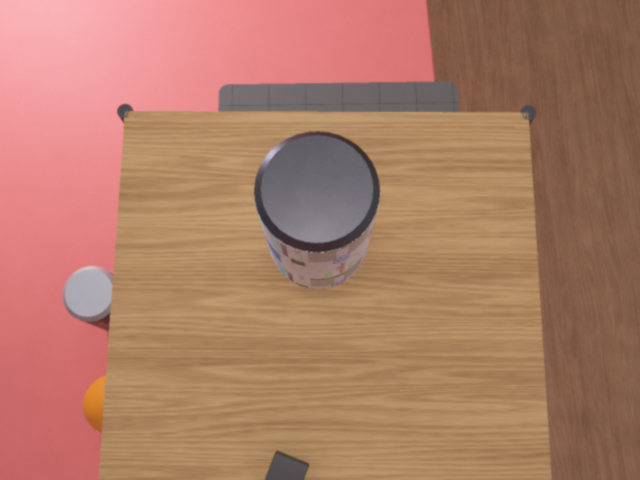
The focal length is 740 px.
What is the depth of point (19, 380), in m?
0.81
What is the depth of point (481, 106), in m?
1.77
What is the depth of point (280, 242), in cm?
38.5
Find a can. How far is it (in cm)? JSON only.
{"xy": [317, 207], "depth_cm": 38.1}
